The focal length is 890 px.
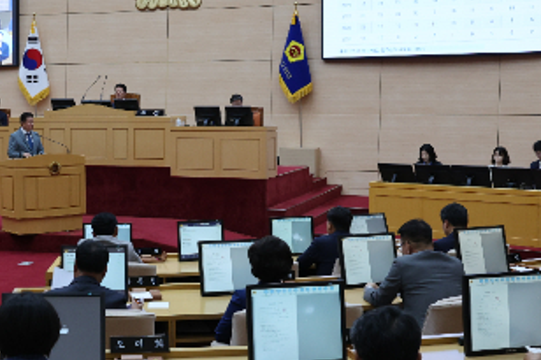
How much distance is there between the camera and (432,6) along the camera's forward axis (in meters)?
11.7

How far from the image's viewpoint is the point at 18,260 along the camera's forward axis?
9.20 m

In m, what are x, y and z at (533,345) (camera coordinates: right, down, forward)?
(1.04, 0.66, 3.84)

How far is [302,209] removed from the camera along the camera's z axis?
1086 centimetres

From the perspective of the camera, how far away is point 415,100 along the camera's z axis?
12238 mm

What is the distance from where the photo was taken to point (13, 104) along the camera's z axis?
13.1 m

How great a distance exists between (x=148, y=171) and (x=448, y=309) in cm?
705

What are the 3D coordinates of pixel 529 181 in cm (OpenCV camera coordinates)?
(263, 1, 975)

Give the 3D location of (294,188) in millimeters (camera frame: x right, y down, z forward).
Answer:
(284, 108, 11560)

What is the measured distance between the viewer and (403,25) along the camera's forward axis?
1193 cm

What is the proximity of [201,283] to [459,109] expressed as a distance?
7715 mm

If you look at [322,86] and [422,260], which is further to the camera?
[322,86]

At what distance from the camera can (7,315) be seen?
94.4 inches

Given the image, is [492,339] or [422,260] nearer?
[492,339]

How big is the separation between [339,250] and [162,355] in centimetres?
221

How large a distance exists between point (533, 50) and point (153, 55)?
16.9 ft

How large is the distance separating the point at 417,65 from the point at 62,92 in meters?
5.17

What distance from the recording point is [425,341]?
3.94 meters

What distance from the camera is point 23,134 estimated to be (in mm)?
9782

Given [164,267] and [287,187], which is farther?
[287,187]

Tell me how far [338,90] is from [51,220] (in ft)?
15.3

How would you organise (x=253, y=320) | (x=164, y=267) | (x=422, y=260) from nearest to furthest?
(x=253, y=320) → (x=422, y=260) → (x=164, y=267)

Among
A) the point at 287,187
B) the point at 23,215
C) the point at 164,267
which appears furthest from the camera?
the point at 287,187
